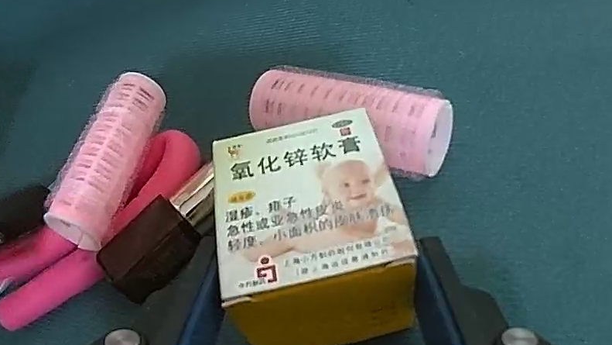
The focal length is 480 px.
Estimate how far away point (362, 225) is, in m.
0.105
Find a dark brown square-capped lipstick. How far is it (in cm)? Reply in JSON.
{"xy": [154, 248], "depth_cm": 15.2}
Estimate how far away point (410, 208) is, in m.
0.153
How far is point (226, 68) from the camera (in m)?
0.232
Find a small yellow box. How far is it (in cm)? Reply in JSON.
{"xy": [317, 248], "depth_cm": 10.3}
